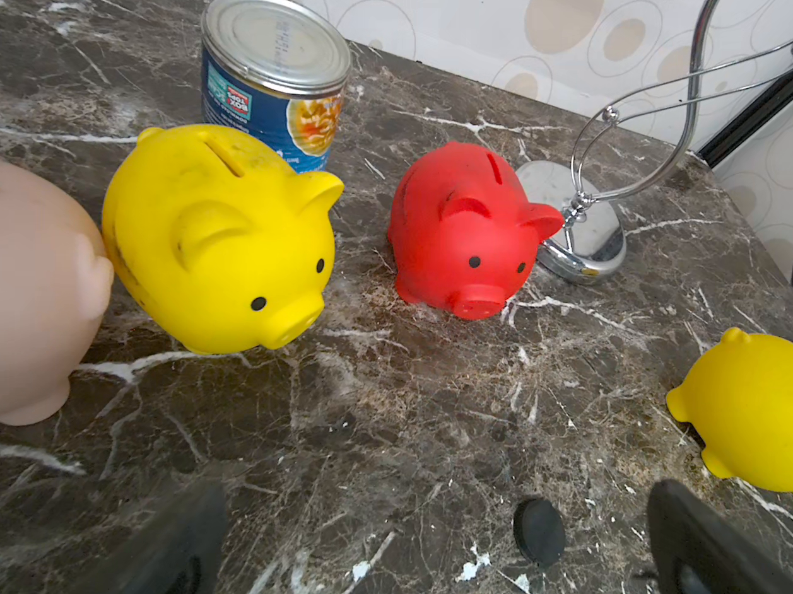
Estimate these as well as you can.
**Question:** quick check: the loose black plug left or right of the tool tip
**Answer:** right

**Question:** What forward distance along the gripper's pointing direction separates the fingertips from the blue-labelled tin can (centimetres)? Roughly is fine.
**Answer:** 19

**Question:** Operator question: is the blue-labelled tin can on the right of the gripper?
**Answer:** No.

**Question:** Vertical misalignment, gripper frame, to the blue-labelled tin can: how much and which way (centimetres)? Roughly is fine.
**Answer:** up 7

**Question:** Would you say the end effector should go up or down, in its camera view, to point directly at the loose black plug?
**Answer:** down

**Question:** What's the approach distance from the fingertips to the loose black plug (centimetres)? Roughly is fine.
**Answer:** 10

